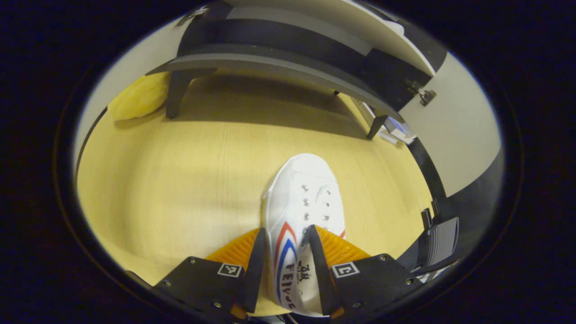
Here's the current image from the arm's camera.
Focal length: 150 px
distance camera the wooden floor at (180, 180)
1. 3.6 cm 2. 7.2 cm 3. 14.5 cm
3
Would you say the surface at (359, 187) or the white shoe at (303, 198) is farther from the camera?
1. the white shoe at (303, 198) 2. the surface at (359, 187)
2
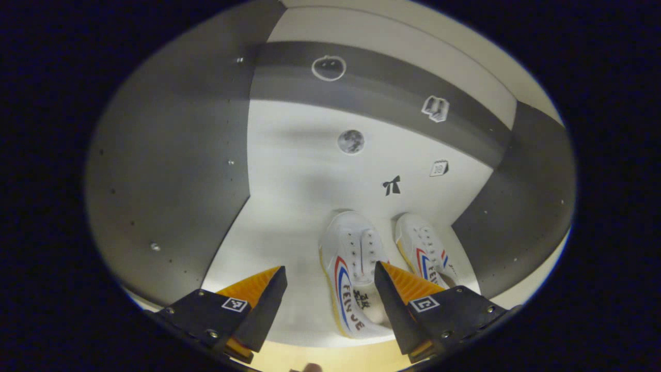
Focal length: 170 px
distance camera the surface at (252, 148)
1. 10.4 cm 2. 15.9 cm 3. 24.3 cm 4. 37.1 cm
3
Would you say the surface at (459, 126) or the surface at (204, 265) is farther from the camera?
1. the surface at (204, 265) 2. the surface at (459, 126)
2
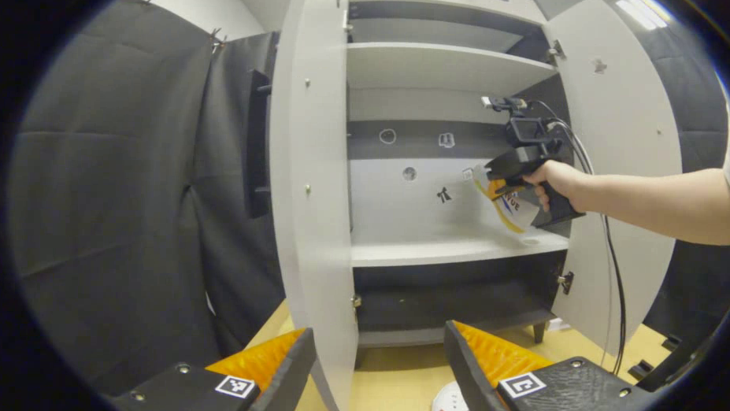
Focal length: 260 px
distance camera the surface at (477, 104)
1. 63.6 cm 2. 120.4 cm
1
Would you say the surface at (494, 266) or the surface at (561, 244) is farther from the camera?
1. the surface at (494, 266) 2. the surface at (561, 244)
1
